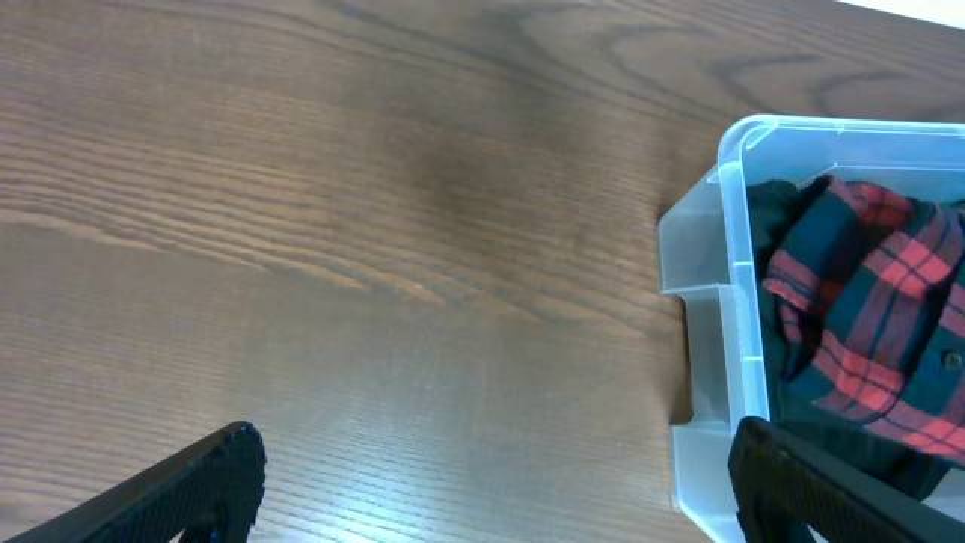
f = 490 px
Seen from my wrist camera, is the dark cloth at (909, 469) above or below my line, and how far? Answer in a sentence.
Relative to where the jaws point in the wrist view, the dark cloth at (909, 469) is 19.4 cm down.
Left or right: which way must the jaws travel to line up with the plaid garment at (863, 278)? Answer in a sentence.
With the gripper as reference, the plaid garment sits to the right.
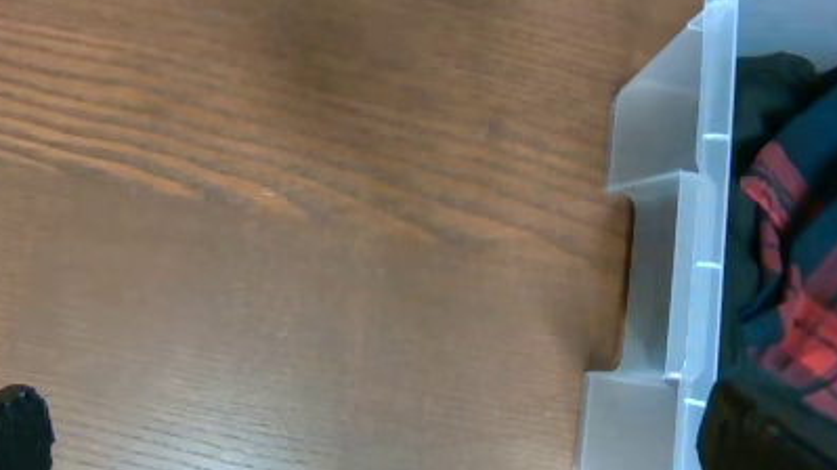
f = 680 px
Seen from my wrist camera, is the container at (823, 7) above or below my line, and how far? Answer in a sentence.
Relative to where the jaws point in the wrist view, the container is 1.0 cm up.
Left or right: which way must the jaws travel to line up with the container? Answer in a sentence.
With the gripper as reference, the container sits to the right.
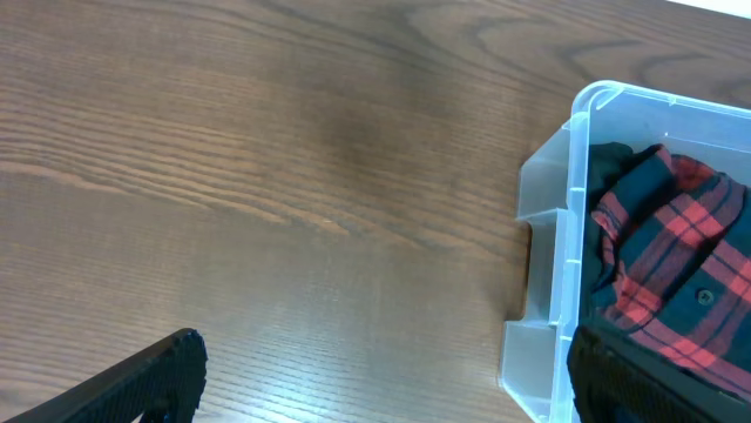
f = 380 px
Seen from my wrist camera, is the container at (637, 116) above or below my line, and how far? Answer in a sentence.
Relative to where the jaws point in the wrist view, the container is 1.0 cm up.
Left or right: which way must the jaws travel to line up with the plaid garment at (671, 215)? Answer in a sentence.
With the gripper as reference, the plaid garment sits to the right.
